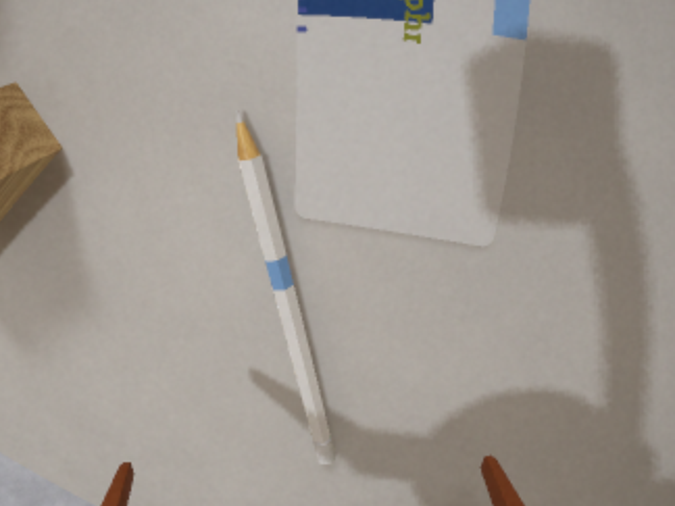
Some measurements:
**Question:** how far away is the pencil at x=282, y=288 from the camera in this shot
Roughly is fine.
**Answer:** Roughly 143 mm.

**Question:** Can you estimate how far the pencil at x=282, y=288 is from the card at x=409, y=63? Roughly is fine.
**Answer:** Roughly 71 mm.

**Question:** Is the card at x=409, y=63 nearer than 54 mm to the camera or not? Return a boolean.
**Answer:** False

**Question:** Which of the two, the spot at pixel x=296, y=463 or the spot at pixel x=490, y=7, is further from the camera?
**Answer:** The spot at pixel x=296, y=463.

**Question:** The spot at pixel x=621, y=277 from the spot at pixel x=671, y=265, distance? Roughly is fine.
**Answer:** Roughly 16 mm.

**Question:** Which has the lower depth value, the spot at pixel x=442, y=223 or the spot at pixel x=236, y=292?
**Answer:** The spot at pixel x=442, y=223.

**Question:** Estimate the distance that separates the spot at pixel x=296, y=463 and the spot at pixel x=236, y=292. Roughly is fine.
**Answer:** Roughly 81 mm.

